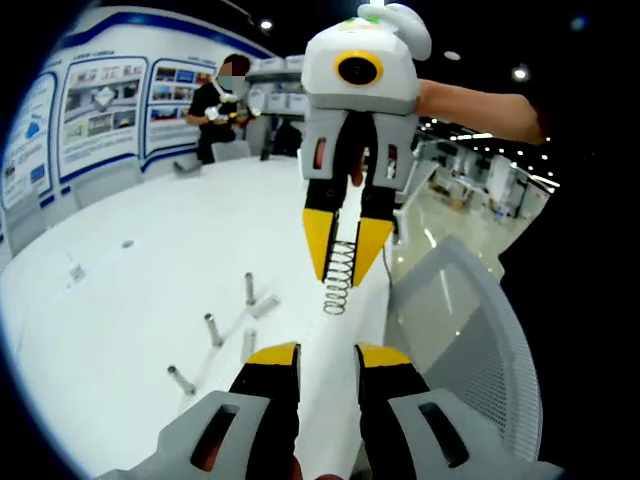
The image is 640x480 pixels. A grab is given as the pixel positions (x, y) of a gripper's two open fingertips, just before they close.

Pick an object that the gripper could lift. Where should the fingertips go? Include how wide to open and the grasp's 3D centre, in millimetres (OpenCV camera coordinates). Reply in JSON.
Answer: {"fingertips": [[174, 390], [190, 375]], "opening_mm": 28, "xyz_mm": [-152, 148, 154]}

